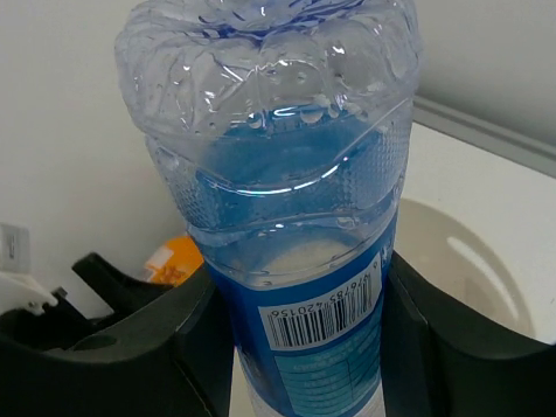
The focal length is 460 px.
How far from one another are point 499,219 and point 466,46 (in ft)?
0.68

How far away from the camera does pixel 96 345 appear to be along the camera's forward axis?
7.6 cm

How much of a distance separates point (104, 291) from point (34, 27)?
31.1 cm

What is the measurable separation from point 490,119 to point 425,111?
85 mm

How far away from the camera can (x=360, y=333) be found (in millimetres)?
116

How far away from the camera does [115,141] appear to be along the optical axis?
2.053 ft

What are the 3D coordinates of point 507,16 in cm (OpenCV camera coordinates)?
(23.8, -19.9, 44.9)

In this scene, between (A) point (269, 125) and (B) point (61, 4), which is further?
(B) point (61, 4)

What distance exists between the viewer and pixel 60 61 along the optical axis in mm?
535

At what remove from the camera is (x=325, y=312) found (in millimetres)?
105

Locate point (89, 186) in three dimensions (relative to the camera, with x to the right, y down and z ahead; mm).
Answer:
(-250, -30, 631)

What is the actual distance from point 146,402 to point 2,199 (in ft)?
1.92

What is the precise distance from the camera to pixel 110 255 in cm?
70.5

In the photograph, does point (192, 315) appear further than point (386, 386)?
No

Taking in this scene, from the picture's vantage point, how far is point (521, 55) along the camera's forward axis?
47.2 cm

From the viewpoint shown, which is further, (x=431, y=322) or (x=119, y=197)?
(x=119, y=197)

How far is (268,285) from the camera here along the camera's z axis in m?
0.10

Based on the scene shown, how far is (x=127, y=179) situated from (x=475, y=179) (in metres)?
0.47

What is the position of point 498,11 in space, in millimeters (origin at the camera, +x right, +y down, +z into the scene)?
(230, -206, 452)

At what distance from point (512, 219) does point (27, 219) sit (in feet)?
1.90

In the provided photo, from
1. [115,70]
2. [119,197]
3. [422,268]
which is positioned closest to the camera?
[422,268]

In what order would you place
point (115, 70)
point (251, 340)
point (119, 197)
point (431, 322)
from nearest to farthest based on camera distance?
point (431, 322) → point (251, 340) → point (115, 70) → point (119, 197)

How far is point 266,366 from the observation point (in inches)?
4.73
